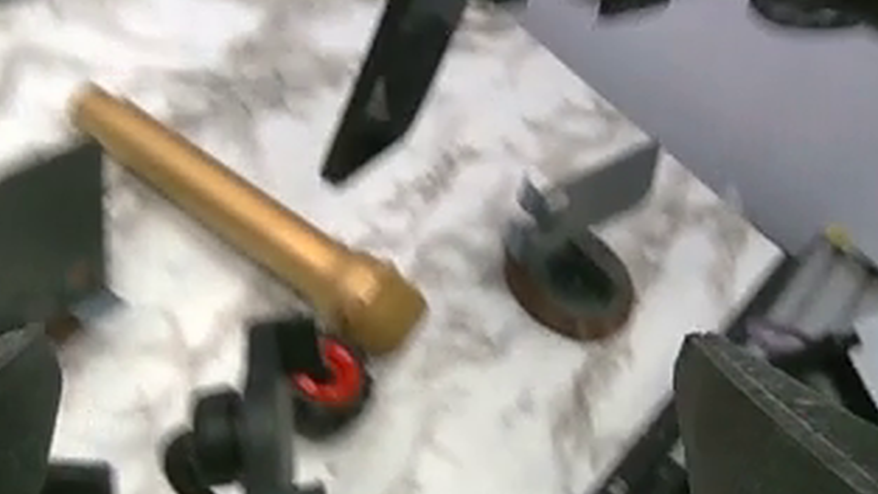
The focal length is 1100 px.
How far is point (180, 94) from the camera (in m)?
0.691
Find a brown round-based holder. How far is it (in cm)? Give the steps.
Pixel: (582, 293)
Opposite edges: (562, 252), (583, 342)
Size in pixels = √((583 − 562)² + (342 − 252)²) = 92 px
True size ≈ 5.9 cm
Depth = focal length × true size ÷ size in pixels = 1100 × 5.9 ÷ 92 = 70.5 cm
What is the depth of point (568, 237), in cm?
69.0
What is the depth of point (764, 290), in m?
0.792
